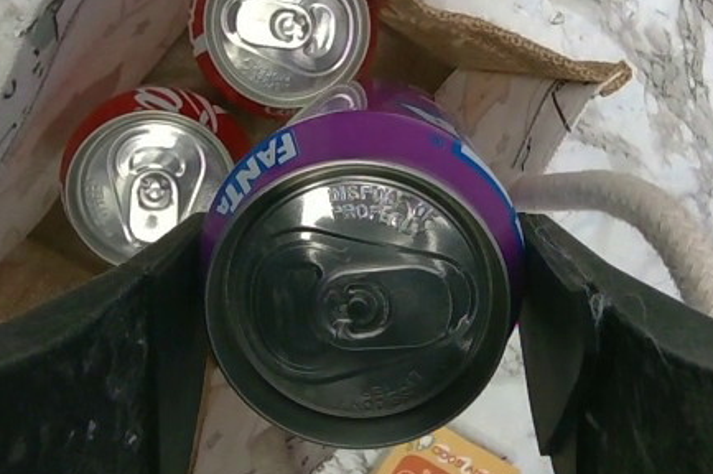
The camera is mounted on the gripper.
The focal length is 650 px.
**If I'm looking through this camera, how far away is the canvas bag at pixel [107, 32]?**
The depth is 21.4 centimeters.

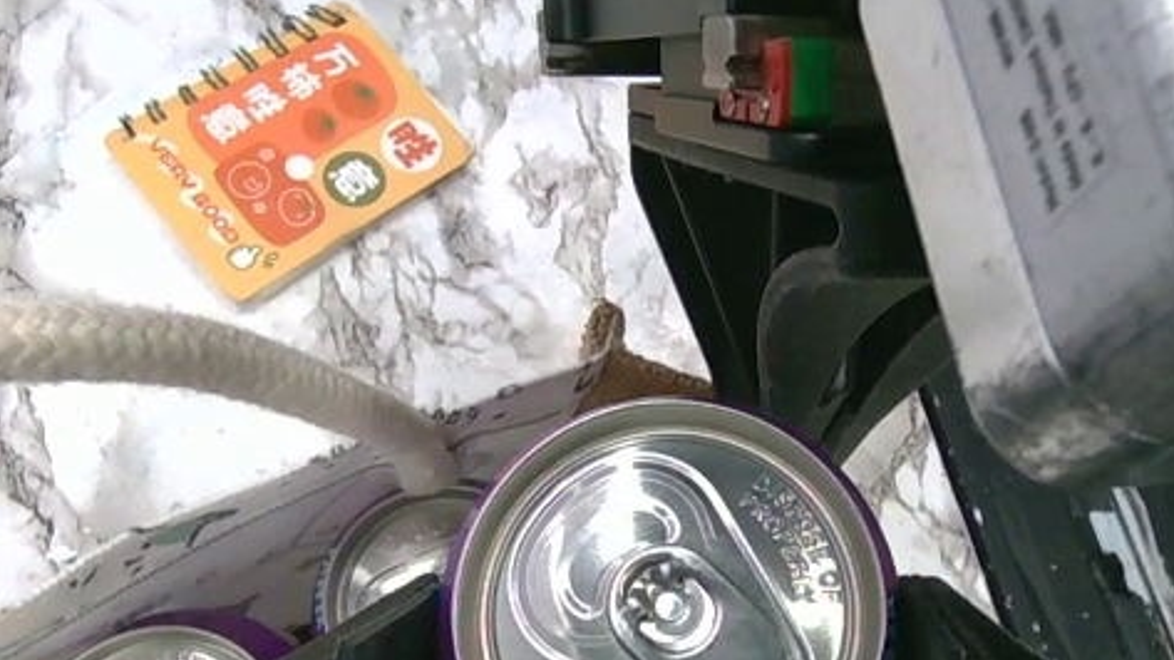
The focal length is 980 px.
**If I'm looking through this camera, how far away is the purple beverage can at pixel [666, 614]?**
The depth is 12.1 centimeters.

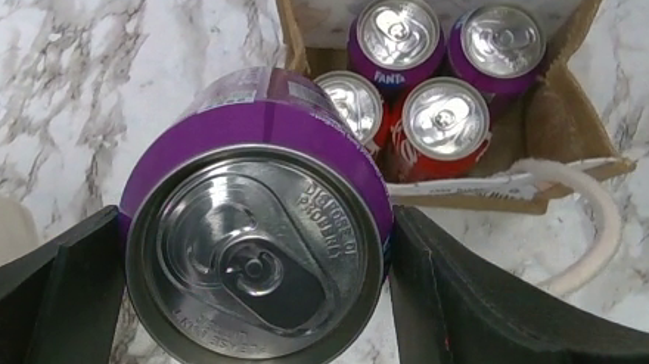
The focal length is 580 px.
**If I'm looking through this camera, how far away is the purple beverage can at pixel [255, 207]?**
The depth is 11.9 centimeters.

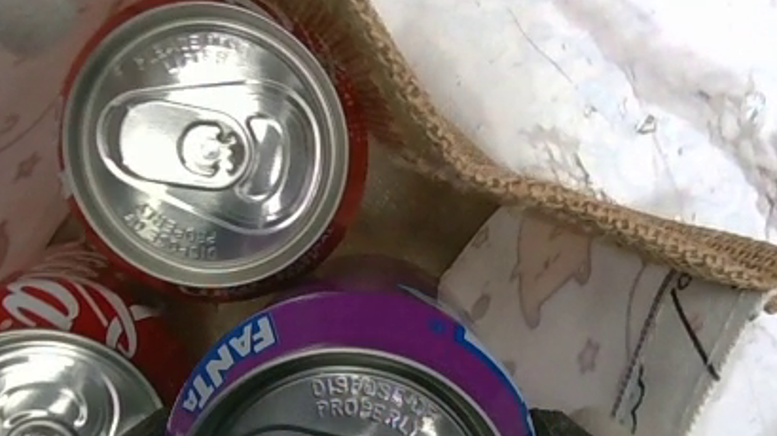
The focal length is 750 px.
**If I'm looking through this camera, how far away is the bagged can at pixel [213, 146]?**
The depth is 14.4 centimeters.

